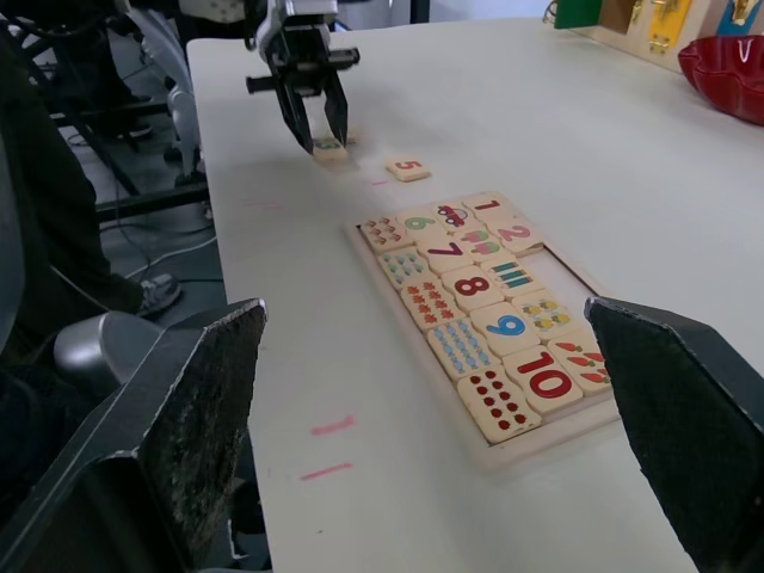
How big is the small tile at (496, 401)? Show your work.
Actual size ≈ 3.6 cm
Edge pixels: (478, 372), (517, 434)
Apparent size = √((517 - 478)² + (434 - 372)²) = 73 px
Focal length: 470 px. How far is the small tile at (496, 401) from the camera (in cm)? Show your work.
Depth = focal length · actual size / apparent size = 470 · 3.6 / 73 = 23.2 cm
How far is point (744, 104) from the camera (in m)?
0.451
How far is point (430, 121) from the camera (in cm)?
47.9
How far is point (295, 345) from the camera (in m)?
0.258
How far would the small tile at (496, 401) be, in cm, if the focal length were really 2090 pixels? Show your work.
Depth = focal length · actual size / apparent size = 2090 · 3.6 / 73 = 103.1 cm
